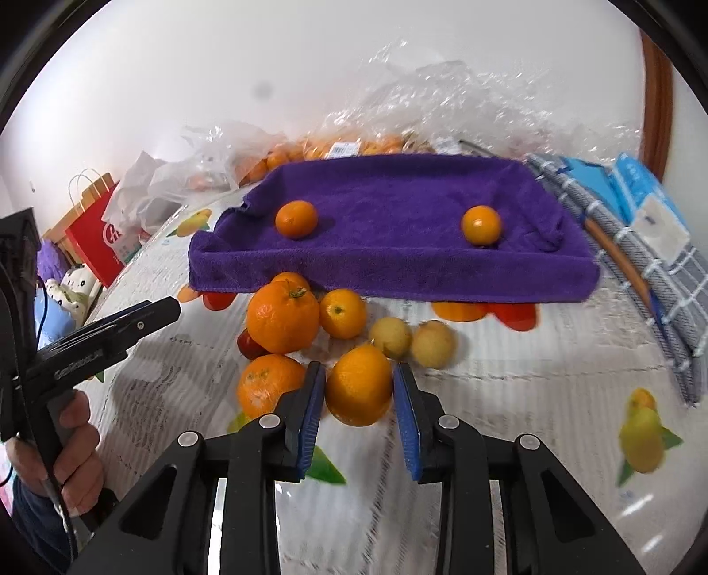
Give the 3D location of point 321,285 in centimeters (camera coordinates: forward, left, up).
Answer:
(19.9, 2.8, 1.2)

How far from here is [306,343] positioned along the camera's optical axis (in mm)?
149

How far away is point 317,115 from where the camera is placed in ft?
1.383

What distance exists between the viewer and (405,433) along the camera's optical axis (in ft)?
0.278

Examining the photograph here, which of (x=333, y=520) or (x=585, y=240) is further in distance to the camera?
(x=585, y=240)

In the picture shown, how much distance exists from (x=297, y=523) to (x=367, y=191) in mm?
324

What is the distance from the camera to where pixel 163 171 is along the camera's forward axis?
263mm

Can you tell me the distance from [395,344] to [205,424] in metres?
0.131

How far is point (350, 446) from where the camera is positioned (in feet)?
0.422

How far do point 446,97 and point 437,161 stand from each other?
0.547 feet

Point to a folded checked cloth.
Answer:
(629, 247)

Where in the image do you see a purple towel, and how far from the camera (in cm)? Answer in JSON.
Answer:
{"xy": [398, 229], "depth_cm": 24.6}

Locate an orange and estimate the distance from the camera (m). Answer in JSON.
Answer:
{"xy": [359, 391], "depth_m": 0.102}

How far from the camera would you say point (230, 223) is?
245mm

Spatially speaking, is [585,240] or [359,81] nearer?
[585,240]

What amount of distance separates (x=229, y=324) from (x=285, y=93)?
0.460 metres

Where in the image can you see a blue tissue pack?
(651, 203)

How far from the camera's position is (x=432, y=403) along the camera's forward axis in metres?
0.091

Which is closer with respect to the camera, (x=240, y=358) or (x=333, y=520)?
(x=333, y=520)

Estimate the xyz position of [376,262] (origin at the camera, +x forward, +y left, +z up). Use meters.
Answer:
(0.178, -0.011, 0.026)

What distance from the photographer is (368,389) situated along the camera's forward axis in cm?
10.3
